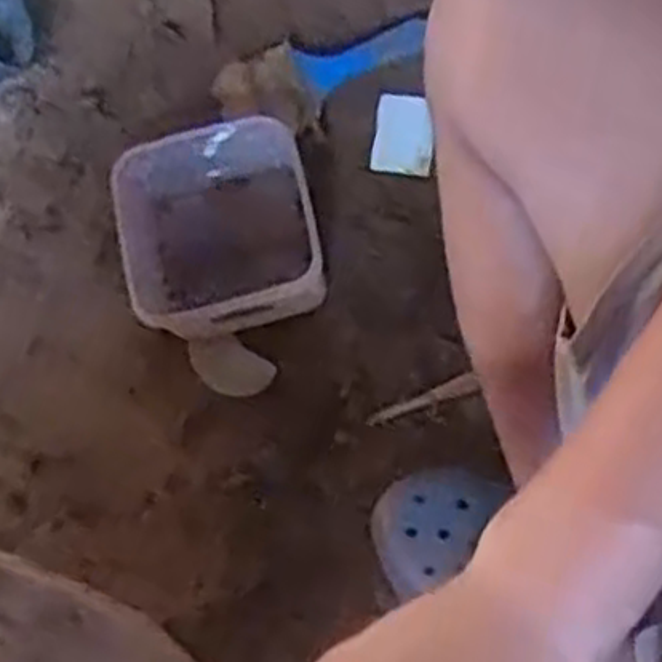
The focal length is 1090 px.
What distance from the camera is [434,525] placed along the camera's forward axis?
0.723 metres

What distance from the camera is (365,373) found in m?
0.799

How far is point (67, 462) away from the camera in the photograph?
817 mm

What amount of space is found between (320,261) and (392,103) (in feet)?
0.470

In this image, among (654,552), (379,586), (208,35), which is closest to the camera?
(654,552)

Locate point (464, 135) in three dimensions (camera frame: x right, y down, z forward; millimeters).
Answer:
(67, -98, 537)

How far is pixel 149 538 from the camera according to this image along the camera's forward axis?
0.801m

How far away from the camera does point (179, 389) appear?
81.8 cm

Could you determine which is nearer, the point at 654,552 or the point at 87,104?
the point at 654,552

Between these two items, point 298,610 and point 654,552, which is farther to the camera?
point 298,610

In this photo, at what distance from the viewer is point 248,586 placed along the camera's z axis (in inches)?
31.24

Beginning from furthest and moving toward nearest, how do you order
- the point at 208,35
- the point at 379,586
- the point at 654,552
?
the point at 208,35
the point at 379,586
the point at 654,552

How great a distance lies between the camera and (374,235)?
0.823 meters

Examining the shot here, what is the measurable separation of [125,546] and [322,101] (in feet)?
1.163

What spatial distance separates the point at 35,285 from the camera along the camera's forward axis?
0.849m

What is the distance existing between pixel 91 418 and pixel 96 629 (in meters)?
0.319

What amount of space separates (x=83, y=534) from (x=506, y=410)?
1.215ft

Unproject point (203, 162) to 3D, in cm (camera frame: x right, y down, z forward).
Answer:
(-9.0, -12.1, 78.3)

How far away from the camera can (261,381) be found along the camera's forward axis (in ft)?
2.638

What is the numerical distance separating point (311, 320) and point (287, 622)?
0.214 meters

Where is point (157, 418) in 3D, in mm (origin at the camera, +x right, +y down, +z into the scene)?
(-126, 63, 817)

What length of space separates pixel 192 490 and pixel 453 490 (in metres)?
0.194

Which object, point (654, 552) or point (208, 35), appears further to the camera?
point (208, 35)
